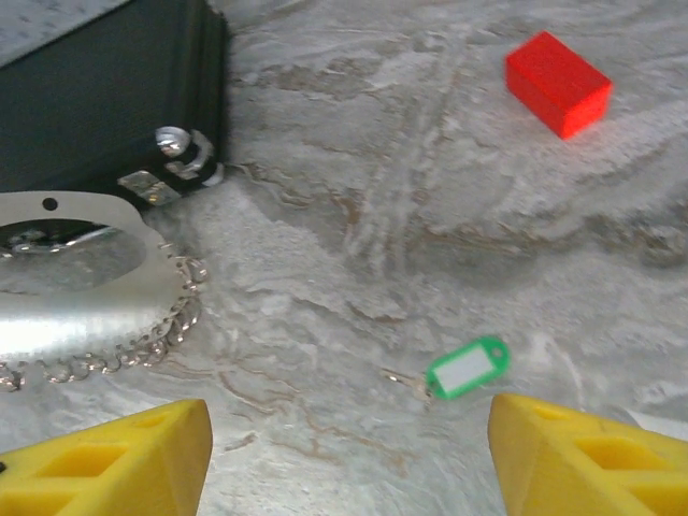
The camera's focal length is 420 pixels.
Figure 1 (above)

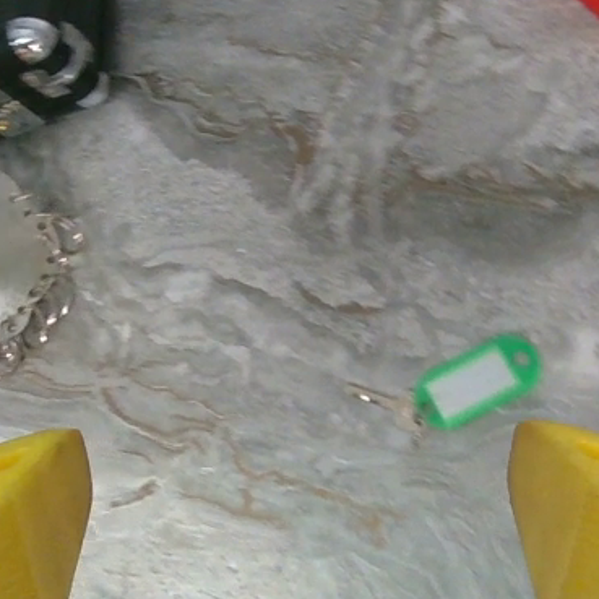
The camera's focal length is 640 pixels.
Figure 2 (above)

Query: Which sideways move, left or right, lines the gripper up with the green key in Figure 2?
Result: Right
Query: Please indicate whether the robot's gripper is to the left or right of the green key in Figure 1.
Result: Left
